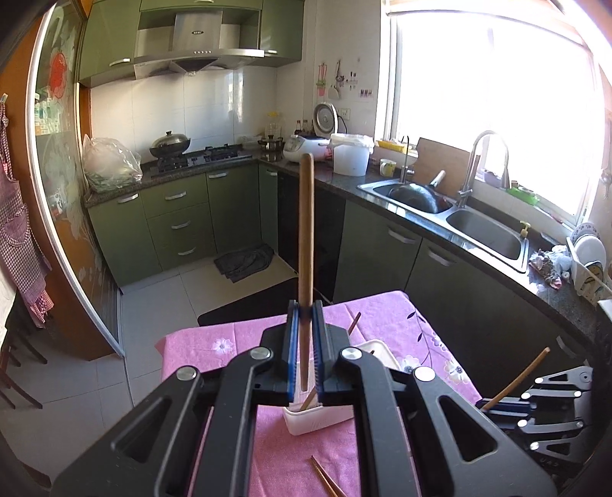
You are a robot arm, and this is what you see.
> Judge whether the spot at pixel 363,261 lies more than 2 m away from the camera. Answer yes or no.
no
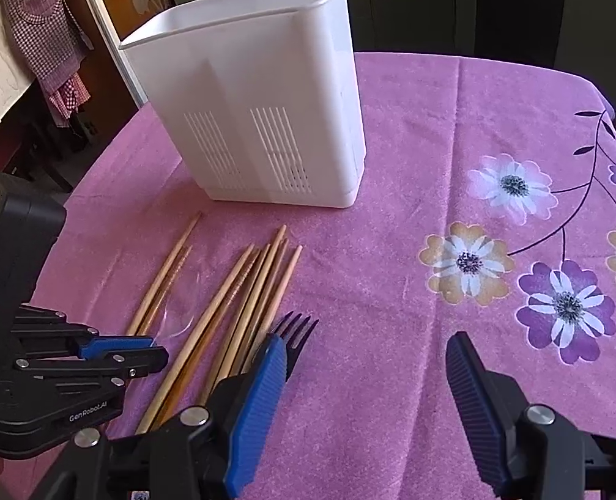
> Judge whether the spot at pixel 481,406 lies more than 0.041 m away from the camera. Answer yes or no.
yes
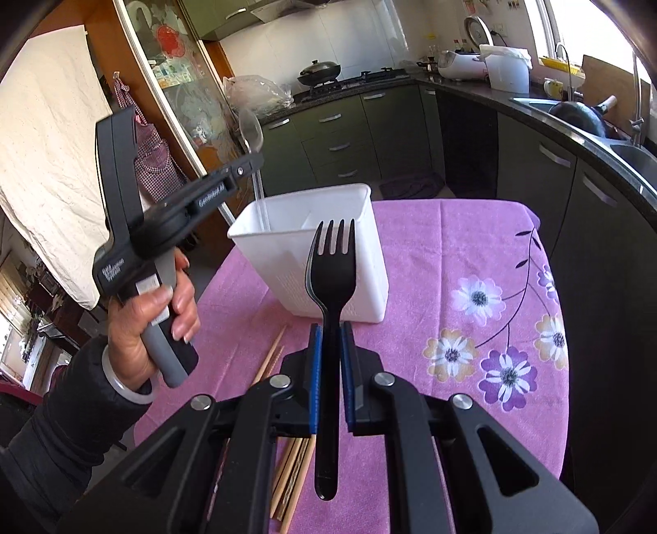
> Judge whether the spot at pixel 251,376 lies more than 0.14 m away from the camera. Answer yes or no.
yes
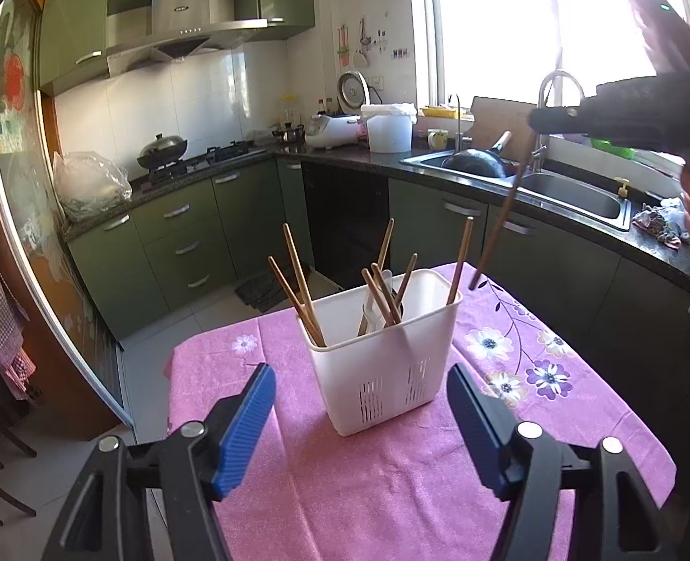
> Judge whether the spot at pixel 590,109 lies more than 0.29 m away from the camera. Answer yes or no.
no
